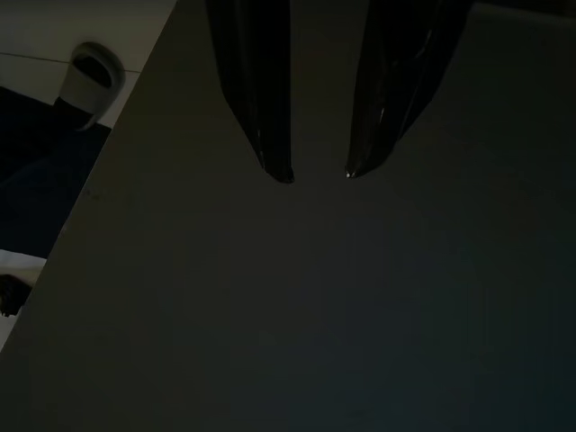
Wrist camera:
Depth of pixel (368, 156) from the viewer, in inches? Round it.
4 in.

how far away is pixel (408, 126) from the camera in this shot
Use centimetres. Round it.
8 cm, roughly.

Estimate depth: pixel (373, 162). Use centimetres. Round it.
It's about 9 cm away.

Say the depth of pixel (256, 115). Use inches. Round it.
3 in from the camera.

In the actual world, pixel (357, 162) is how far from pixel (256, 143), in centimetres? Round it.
My estimate is 3 cm.

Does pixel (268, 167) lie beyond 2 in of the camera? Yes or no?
yes

